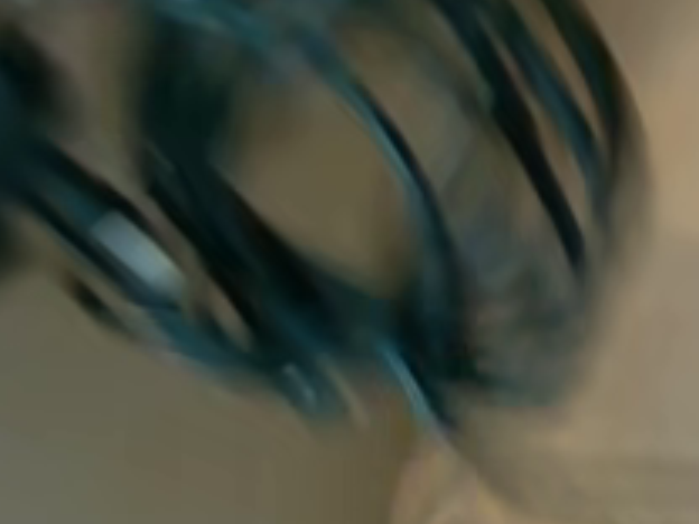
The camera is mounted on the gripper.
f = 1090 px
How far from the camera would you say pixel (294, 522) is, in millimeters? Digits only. 904
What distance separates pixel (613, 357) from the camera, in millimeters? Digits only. 543
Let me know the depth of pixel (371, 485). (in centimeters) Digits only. 90.7
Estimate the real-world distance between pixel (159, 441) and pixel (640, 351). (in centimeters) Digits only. 47.9
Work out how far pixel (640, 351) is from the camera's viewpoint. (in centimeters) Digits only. 51.3
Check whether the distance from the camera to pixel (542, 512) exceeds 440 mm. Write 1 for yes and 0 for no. 1
